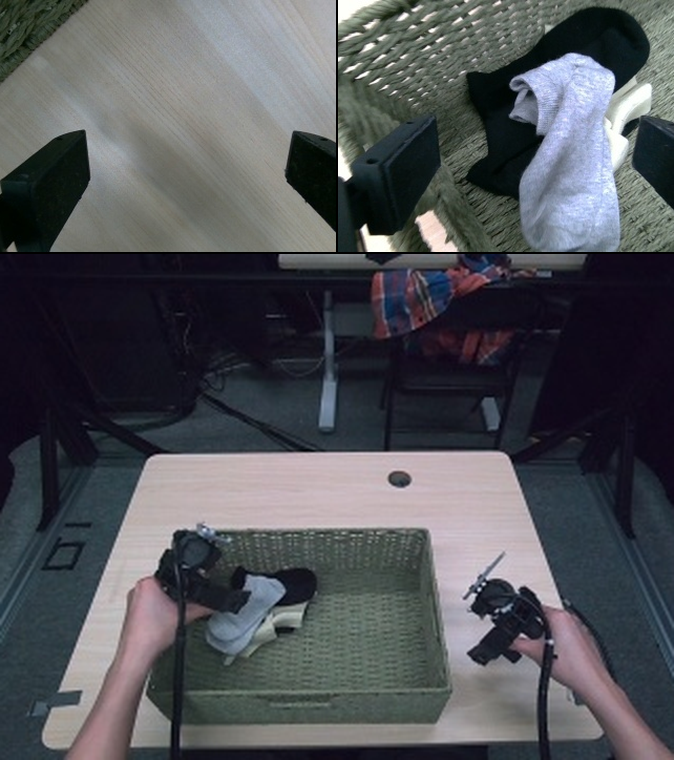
Q: How far from the camera would you say the black sock near (607,36) is in cm? Digits only.
A: 18.8
Q: Could you check which is nearer to the camera, the grey sock near (571,157) or the cream sock near (634,103)?
A: grey sock
Q: Camera-to-pixel (552,79) range in cm? Digits only.
A: 15.0
Q: Would you say pixel (655,23) or pixel (398,141) is farther from the camera?
A: pixel (655,23)
Q: Estimate how far from the lens pixel (558,164) is. [cm] Digits only.
A: 14.6
Q: Tell me if pixel (640,239) is nearer to the camera than 30cm. Yes or no?
A: Yes
Q: How far away does pixel (540,19) sit from the point where this was shot in cm? Digits only.
A: 19.2
